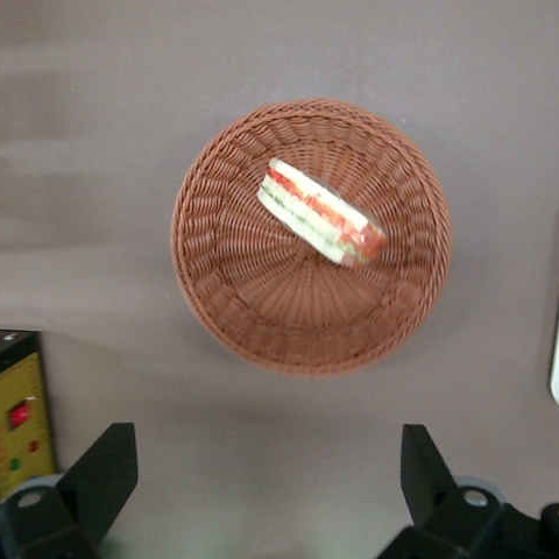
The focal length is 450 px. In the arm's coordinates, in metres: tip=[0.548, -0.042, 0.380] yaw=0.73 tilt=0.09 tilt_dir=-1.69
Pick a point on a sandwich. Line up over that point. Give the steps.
Sandwich: pixel (319, 213)
Spot straight below the gripper: (315, 260)
Error right in the picture ≈ 0.008 m
Error up in the picture ≈ 0.059 m
Picture right, in the arm's axes = (cos(yaw), sin(yaw)) = (cos(0.73), sin(0.73)) = (0.745, 0.667)
Picture up, in the arm's axes = (-sin(yaw), cos(yaw)) = (-0.667, 0.745)
Move = error right · picture right + error up · picture up = 0.008 · (0.745, 0.667) + 0.059 · (-0.667, 0.745) = (-0.033, 0.049) m
New position = tip + move = (0.548, -0.042) + (-0.033, 0.049) = (0.515, 0.007) m
Distance to move = √((-0.033)² + 0.049²) = 0.059 m
Already lined up (within 0.02 m)? 0.059 ≥ 0.02, so no
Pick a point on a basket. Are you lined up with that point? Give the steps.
Basket: pixel (236, 306)
Spot straight below the gripper: (315, 260)
Error right in the picture ≈ -0.092 m
Error up in the picture ≈ -0.055 m
Picture right, in the arm's axes = (cos(yaw), sin(yaw)) = (cos(0.73), sin(0.73)) = (0.745, 0.667)
Picture up, in the arm's axes = (-sin(yaw), cos(yaw)) = (-0.667, 0.745)
Move = error right · picture right + error up · picture up = -0.092 · (0.745, 0.667) + (-0.055) · (-0.667, 0.745) = (-0.032, -0.102) m
New position = tip + move = (0.548, -0.042) + (-0.032, -0.102) = (0.516, -0.144) m
Distance to move = √((-0.032)² + (-0.102)²) = 0.107 m
Lined up (within 0.02 m)? 0.107 ≥ 0.02, so no
